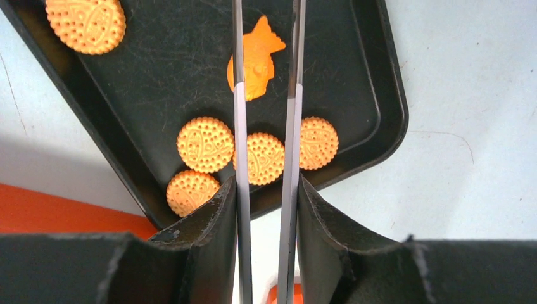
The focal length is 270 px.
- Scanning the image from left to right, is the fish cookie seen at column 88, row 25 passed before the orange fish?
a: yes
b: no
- a
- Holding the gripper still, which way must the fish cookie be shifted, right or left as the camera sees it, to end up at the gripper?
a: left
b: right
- b
